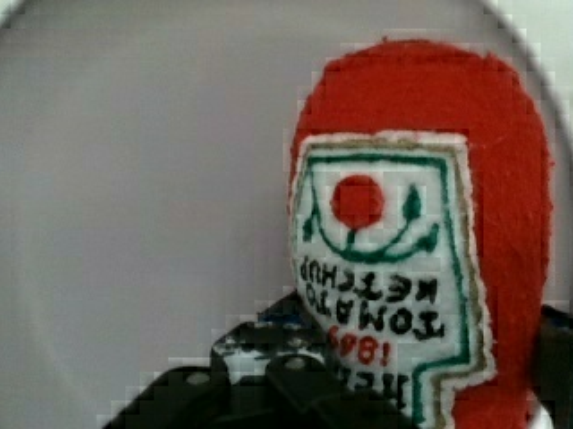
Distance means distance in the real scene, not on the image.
distance the point at (539, 363) to the point at (267, 152) ... 107 millimeters
the point at (552, 381) vs the point at (267, 152) closest ... the point at (552, 381)
the point at (258, 410) z distance from camera ... 104 millimeters
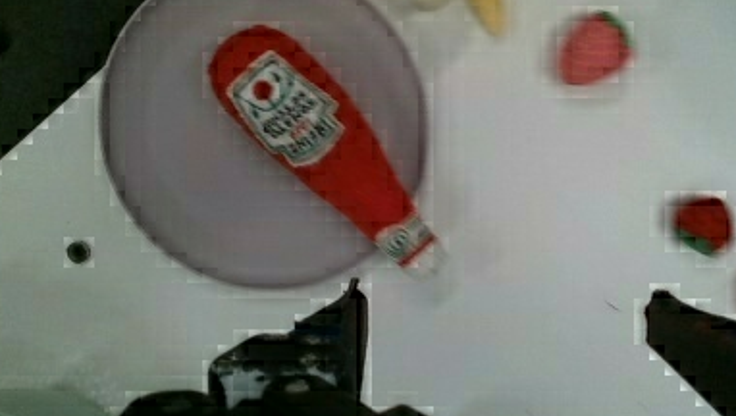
distance the point at (548, 85) to the point at (209, 195) ... 268 millimeters
the point at (451, 14) z distance from camera ... 454 millimeters
